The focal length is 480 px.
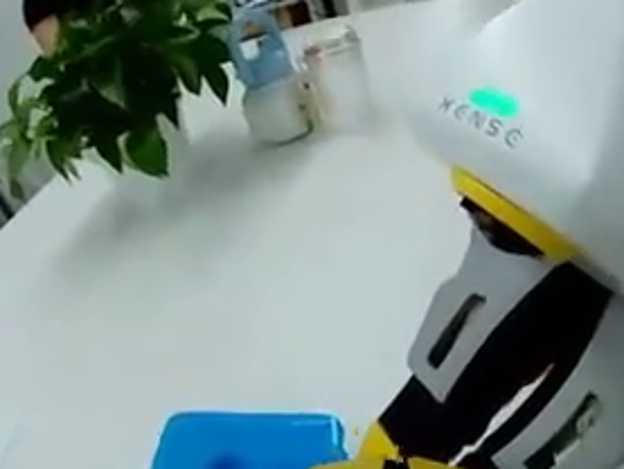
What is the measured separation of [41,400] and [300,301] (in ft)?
1.004

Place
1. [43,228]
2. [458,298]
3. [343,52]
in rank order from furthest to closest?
1. [43,228]
2. [343,52]
3. [458,298]

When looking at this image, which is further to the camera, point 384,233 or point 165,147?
point 165,147

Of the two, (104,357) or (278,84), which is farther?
(278,84)

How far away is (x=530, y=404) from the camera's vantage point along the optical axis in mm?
114

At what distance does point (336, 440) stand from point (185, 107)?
39.46 inches

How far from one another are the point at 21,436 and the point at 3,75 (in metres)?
2.838

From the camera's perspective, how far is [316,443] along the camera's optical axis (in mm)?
254

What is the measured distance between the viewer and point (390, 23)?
3.847ft

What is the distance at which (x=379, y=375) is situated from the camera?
0.326 metres

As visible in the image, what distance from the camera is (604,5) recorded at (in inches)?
2.30

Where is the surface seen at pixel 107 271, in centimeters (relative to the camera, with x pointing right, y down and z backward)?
(-27.3, 5.0, -58.4)

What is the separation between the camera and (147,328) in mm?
462

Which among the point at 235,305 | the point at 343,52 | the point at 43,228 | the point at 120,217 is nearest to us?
the point at 235,305

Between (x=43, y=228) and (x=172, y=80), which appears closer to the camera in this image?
(x=172, y=80)

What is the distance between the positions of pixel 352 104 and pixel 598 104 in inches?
24.22

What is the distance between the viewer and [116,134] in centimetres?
56.3

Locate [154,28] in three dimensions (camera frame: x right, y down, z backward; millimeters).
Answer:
(-211, -256, -541)

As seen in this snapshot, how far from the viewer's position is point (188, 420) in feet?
0.935

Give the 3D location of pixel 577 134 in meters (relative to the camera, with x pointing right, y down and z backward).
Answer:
(0.036, -0.014, -0.056)

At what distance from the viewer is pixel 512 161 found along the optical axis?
2.46 inches

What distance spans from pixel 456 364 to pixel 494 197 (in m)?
0.078

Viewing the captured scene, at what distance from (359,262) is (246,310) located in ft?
0.372
